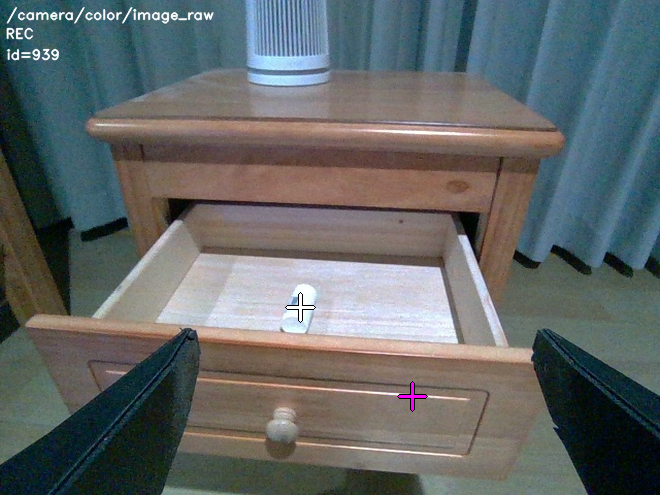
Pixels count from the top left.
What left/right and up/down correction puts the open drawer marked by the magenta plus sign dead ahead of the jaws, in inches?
right 2.1, down 6.7
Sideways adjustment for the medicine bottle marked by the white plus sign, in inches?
left 1.6
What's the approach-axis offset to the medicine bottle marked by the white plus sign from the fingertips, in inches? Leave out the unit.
10.5
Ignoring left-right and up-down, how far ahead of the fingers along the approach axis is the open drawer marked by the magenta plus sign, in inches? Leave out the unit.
5.2
